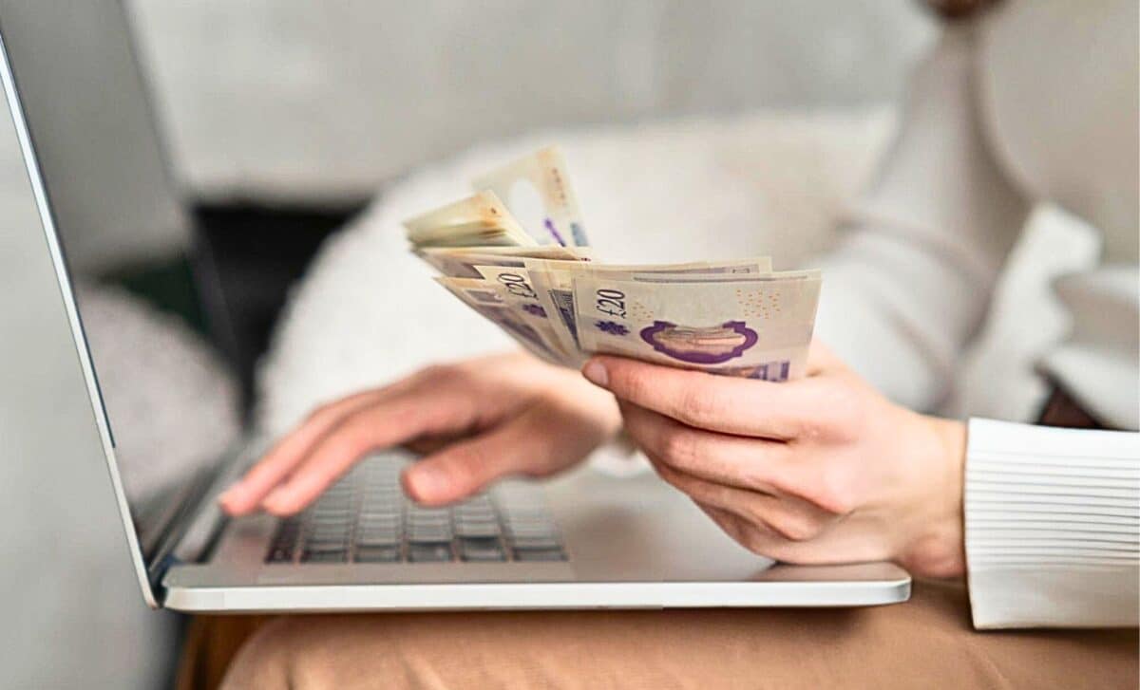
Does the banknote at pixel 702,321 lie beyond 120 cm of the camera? nope
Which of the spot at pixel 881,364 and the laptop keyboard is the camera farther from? spot at pixel 881,364
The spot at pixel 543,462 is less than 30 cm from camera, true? nope
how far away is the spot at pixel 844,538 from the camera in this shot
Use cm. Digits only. 55.1
